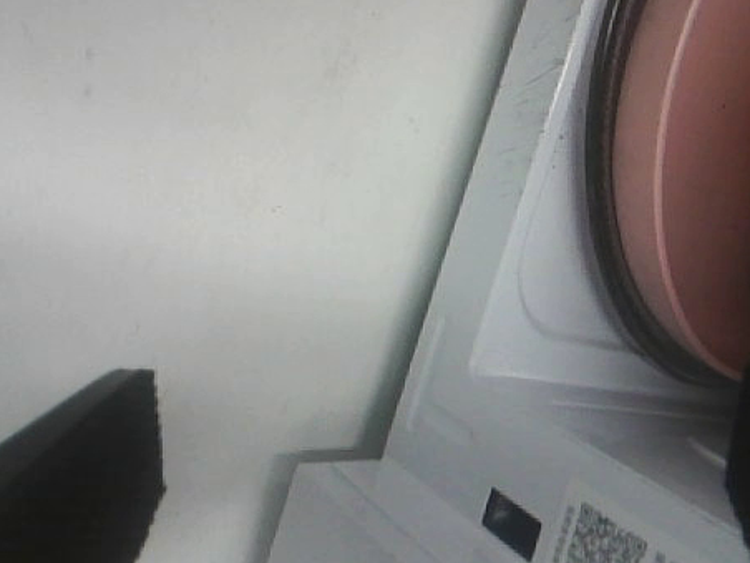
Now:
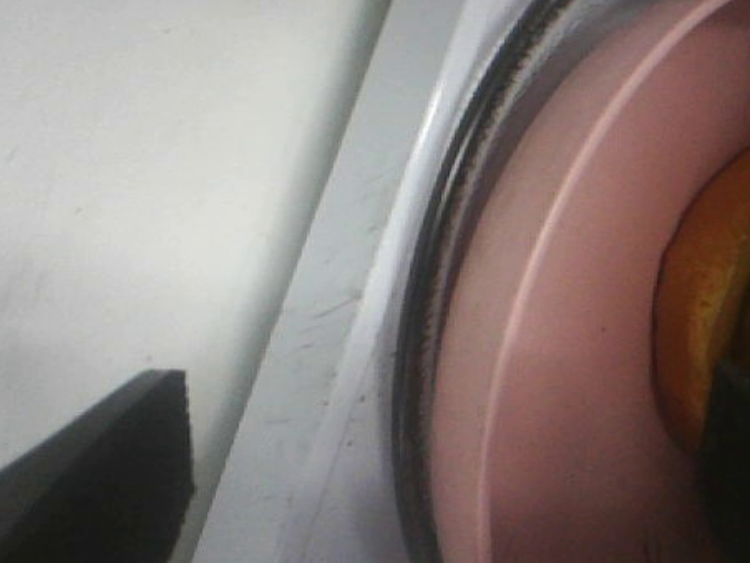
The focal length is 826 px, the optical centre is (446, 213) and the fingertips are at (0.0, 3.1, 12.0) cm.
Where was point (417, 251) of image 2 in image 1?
[599, 34]
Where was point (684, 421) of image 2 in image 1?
out of view
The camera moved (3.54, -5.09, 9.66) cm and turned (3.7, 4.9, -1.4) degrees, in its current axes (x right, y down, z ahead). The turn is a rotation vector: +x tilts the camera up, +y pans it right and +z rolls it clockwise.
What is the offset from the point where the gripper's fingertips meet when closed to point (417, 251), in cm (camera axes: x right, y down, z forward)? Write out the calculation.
Match in image 1: (599, 34)
Lens distortion: small
Without the rotation = (599, 34) rotated by (-3.7, -4.9, 1.4) degrees = (529, 94)
Shift in y = 94 - 251 = -157 px
Pixels from centre = 94 - 213 = -119 px
Depth = (focal length * move down - pixels from centre * move ahead) / shift = (826 * (-5.09) - (-119) * 9.66) / (-157) = (-4204.34 - (-1149.54)) / (-157) = -3054.8 / (-157) = 19.5 cm
Right of the camera = (x - centre x) * depth / focal length = (417 - 446) * 19.5 / 826 = -0.7 cm
Down from the camera = (y - centre y) * depth / focal length = (251 - 213) * 19.5 / 826 = 0.9 cm
From the fingertips = (right, down, depth) - fingertips = (-0.7, 0.9, 19.5) - (0.0, 3.1, 12.0) = (-0.7, -2.2, 7.5) cm
Would closing now pinch that exact spot? no
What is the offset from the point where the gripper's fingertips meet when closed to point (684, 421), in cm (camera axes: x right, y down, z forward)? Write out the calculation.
Match in image 1: out of view, so can't triangulate
Estimated depth ~ 24.5 cm
Right of the camera = (x - centre x) * depth / focal length = (684 - 446) * 24.5 / 826 = 7.1 cm
Down from the camera = (y - centre y) * depth / focal length = (421 - 213) * 24.5 / 826 = 6.2 cm
From the fingertips = (right, down, depth) - fingertips = (7.1, 6.2, 24.5) - (0.0, 3.1, 12.0) = (7.1, 3.1, 12.5) cm
Would closing now pinch that exact spot? no
